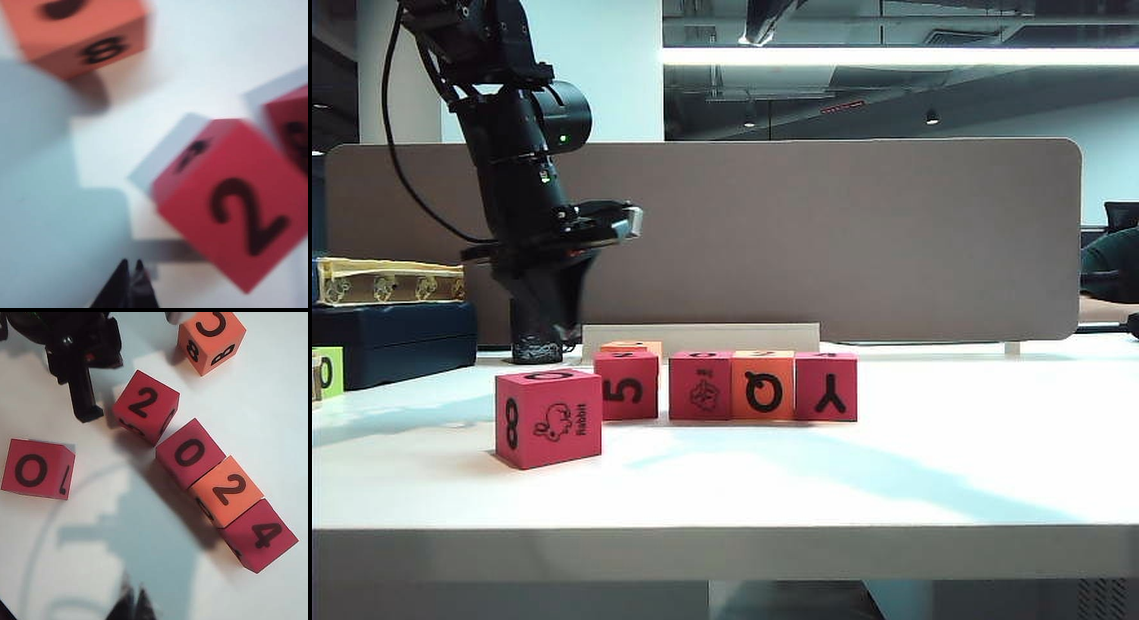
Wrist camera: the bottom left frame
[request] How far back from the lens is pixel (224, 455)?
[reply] 335 millimeters.
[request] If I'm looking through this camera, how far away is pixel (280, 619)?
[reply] 356 millimeters.
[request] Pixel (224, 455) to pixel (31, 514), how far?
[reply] 213 millimeters.
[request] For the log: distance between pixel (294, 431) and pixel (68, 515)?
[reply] 270 millimeters.
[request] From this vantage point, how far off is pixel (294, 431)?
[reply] 390 millimeters.
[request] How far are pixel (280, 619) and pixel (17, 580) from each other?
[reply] 275 millimeters.
